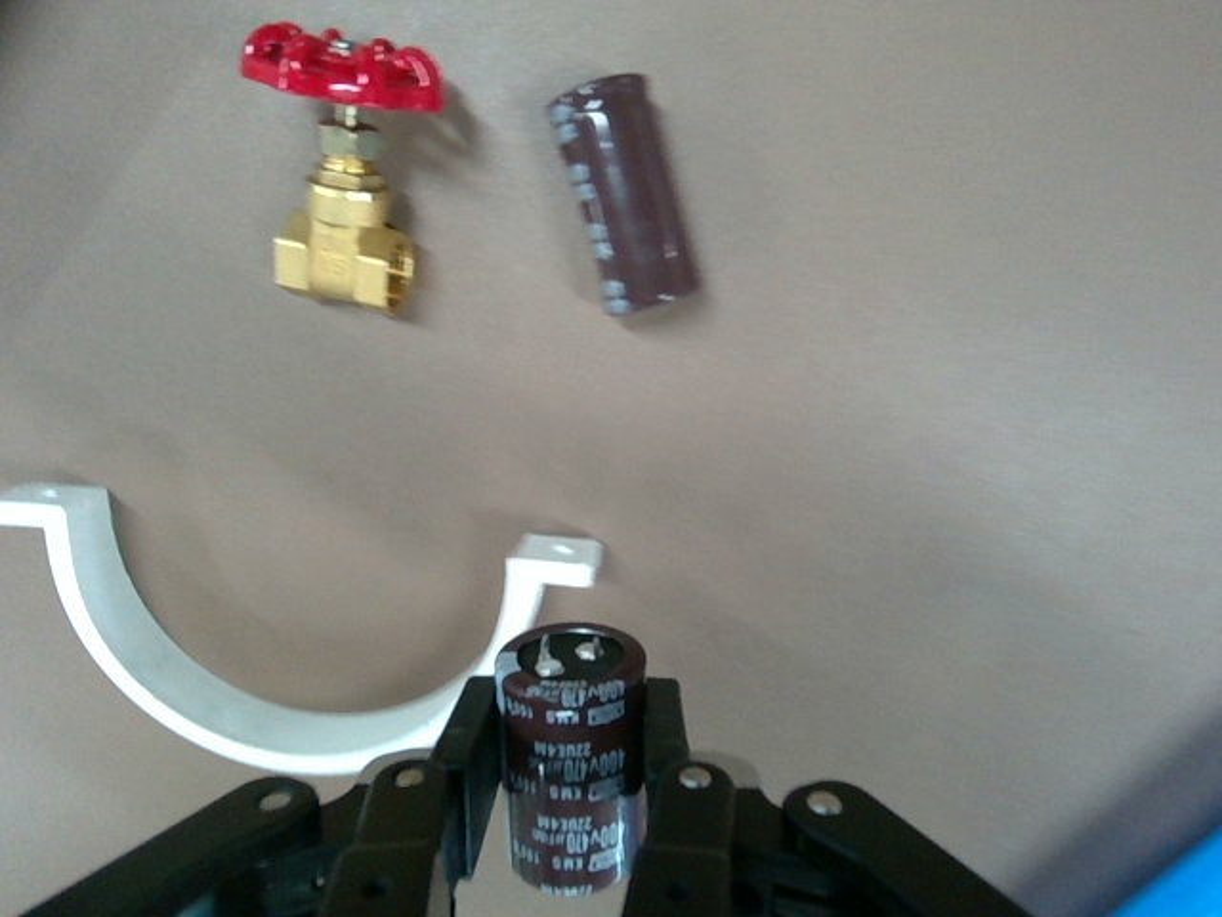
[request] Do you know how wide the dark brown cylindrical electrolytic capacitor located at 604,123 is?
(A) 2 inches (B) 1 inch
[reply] (B)
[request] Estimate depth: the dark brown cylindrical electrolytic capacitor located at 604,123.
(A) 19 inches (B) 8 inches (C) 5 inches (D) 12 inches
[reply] (B)
